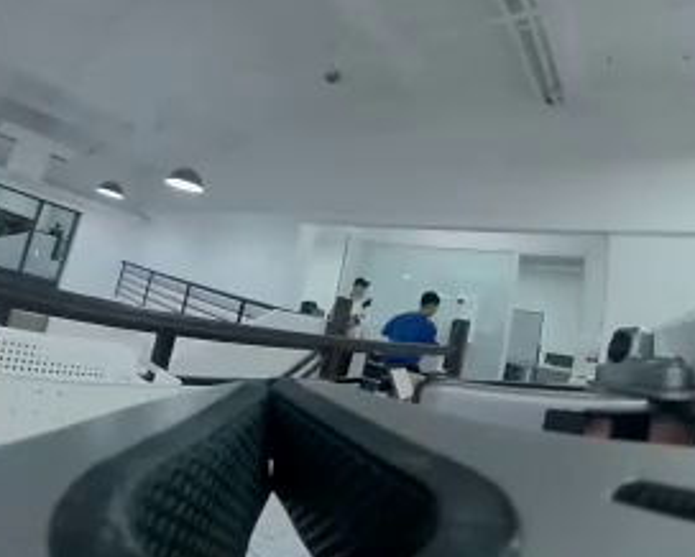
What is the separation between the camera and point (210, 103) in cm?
435.8

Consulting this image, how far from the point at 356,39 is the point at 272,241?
121.59 inches

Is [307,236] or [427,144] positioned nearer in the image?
[427,144]

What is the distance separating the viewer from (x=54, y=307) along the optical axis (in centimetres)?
89.0

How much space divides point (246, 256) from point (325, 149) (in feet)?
6.494

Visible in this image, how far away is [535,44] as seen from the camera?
256.3 cm

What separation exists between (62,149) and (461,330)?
5.994 meters

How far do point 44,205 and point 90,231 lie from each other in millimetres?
897

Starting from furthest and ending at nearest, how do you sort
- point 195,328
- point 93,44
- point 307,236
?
point 307,236, point 93,44, point 195,328

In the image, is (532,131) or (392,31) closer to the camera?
(392,31)

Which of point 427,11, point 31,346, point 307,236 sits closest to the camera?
point 31,346

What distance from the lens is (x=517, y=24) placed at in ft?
7.895

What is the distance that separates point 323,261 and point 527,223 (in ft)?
9.801

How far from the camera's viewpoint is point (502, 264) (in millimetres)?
5282

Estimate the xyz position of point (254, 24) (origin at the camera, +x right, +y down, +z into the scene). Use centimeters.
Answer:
(-78.3, -231.2, 293.4)

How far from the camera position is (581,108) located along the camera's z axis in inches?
132.77

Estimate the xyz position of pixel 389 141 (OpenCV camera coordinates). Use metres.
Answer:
(0.519, -1.527, 4.245)

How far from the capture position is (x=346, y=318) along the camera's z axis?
4498 millimetres

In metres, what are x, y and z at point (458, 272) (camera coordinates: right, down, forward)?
(1.540, -0.062, 5.491)

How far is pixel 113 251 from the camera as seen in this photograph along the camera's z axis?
219.96 inches

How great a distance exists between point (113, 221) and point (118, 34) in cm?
341.9

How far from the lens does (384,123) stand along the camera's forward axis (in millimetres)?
4266
